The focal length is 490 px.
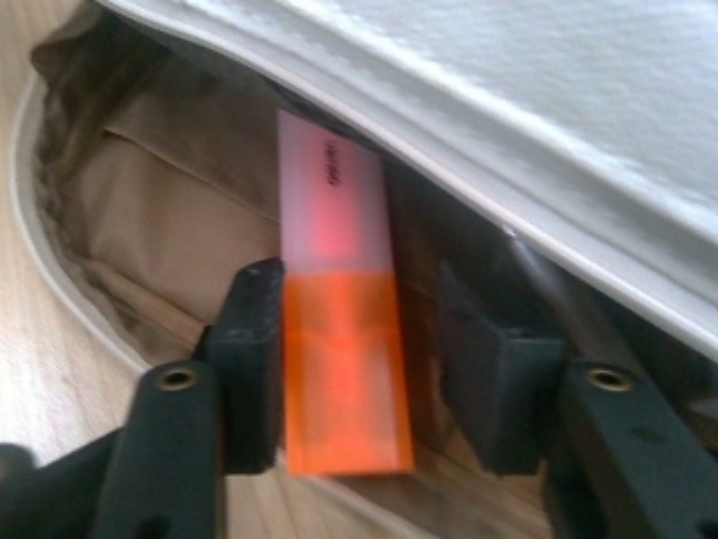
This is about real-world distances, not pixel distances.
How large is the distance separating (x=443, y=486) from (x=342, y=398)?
0.042 meters

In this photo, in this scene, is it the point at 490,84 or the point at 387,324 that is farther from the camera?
the point at 387,324

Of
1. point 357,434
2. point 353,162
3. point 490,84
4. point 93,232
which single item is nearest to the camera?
point 490,84

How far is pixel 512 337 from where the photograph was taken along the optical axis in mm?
72

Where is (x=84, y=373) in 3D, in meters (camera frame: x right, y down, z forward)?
(-0.069, 0.026, 0.116)

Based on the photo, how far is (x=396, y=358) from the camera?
9.0 centimetres

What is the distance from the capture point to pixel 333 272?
9.5cm

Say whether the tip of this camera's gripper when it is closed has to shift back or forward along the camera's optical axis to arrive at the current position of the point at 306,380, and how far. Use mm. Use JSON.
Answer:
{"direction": "back", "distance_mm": 25}

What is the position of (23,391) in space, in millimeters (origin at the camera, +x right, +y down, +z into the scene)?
(-83, 30, 113)

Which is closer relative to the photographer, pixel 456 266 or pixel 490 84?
pixel 490 84

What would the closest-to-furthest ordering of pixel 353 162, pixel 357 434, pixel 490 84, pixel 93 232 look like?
pixel 490 84
pixel 357 434
pixel 353 162
pixel 93 232

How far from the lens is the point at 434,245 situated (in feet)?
0.431

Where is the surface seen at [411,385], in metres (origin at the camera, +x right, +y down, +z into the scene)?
(0.012, 0.026, 0.111)

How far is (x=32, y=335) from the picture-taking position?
118 mm

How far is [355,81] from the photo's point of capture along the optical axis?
6.5 centimetres

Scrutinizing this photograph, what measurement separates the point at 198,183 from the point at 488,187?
0.096 m

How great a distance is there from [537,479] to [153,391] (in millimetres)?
73

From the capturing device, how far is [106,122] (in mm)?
138

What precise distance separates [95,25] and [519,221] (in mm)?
132

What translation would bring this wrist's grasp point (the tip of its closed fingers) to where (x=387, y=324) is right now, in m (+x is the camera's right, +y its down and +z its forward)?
(0.006, 0.004, -0.021)

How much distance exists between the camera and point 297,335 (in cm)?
9.0

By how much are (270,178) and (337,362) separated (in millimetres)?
66

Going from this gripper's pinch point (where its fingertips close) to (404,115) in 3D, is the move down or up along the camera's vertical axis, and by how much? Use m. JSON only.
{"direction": "up", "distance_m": 0.026}

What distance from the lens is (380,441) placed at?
0.279 feet

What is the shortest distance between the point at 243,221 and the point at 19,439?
0.250ft

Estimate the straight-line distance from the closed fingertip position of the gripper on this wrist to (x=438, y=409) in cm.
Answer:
3.3
